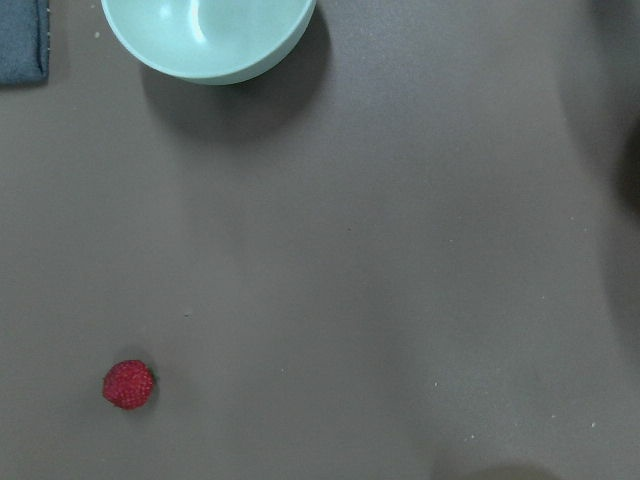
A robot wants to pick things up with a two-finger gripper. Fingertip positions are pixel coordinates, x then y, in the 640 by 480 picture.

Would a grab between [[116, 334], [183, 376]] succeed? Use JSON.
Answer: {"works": false, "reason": "slips"}

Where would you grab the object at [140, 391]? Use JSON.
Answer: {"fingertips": [[130, 416], [132, 344]]}

